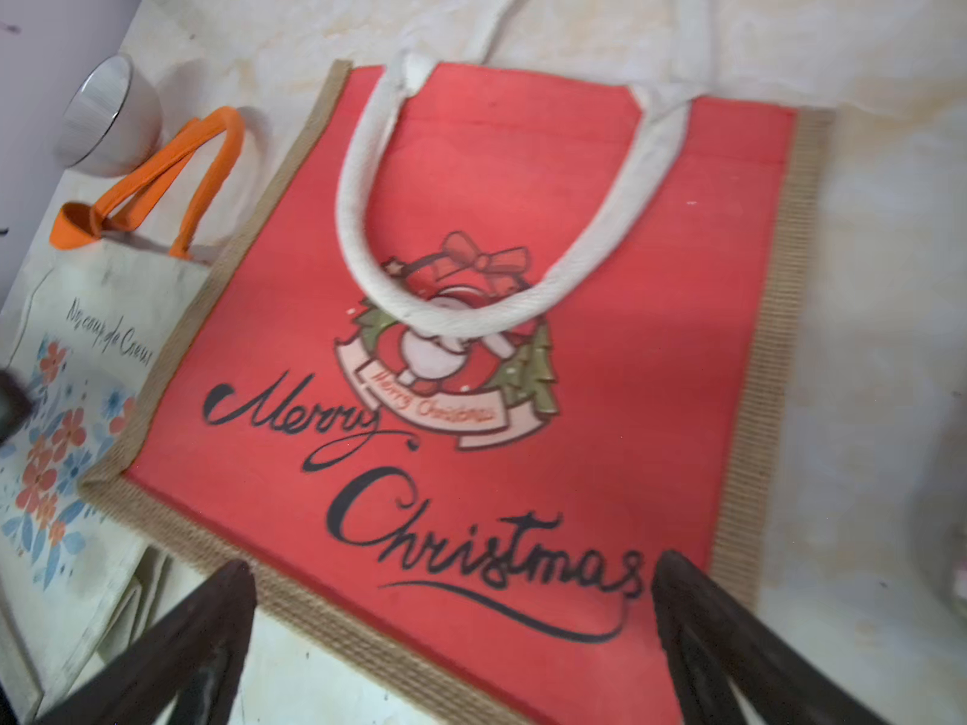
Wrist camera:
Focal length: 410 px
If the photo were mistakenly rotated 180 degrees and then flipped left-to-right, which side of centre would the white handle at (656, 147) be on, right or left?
right
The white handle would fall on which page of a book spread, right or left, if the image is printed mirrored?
left
